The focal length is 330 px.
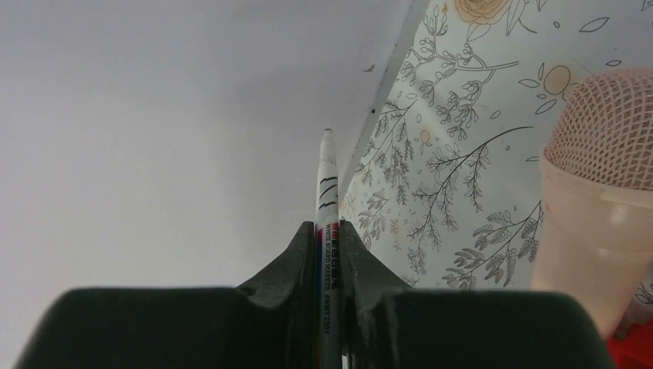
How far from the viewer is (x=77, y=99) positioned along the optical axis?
18.6 cm

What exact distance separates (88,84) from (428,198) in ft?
0.745

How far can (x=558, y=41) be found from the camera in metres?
0.148

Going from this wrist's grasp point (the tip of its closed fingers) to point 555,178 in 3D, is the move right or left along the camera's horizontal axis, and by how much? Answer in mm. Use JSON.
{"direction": "right", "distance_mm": 81}

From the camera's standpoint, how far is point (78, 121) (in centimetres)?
19.5

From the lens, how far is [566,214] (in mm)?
118

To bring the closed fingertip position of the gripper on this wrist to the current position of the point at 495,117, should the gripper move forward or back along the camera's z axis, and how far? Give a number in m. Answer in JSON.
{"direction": "forward", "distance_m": 0.035}

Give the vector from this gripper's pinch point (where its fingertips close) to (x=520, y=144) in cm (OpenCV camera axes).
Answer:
(10.2, -4.2, 2.5)

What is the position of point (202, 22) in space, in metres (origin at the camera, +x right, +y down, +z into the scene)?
(-0.071, -0.092, 0.183)

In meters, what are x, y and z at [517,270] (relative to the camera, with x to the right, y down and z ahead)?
(0.110, 0.048, 0.194)

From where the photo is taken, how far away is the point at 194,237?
0.347 m

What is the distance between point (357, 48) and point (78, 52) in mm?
172

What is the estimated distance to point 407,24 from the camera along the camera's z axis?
23.0cm

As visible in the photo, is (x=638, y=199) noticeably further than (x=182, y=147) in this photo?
No

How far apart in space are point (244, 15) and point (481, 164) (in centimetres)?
16.4

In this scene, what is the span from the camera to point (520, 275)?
0.192 metres

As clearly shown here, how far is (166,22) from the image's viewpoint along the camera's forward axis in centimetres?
17.5

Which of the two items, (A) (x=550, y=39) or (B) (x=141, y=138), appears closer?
(A) (x=550, y=39)

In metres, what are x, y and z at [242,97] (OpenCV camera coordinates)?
(-0.062, -0.065, 0.235)

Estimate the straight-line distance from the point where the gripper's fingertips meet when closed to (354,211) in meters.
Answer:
0.213

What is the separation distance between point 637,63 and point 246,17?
185mm

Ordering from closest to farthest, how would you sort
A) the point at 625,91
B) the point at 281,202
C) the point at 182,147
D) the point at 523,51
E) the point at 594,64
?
the point at 625,91 < the point at 594,64 < the point at 523,51 < the point at 182,147 < the point at 281,202

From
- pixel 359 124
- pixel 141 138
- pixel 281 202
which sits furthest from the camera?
pixel 281 202

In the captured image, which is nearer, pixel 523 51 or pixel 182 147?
pixel 523 51

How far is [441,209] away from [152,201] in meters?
0.232

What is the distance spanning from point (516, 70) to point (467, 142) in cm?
5.0

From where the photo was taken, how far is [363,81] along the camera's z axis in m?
0.278
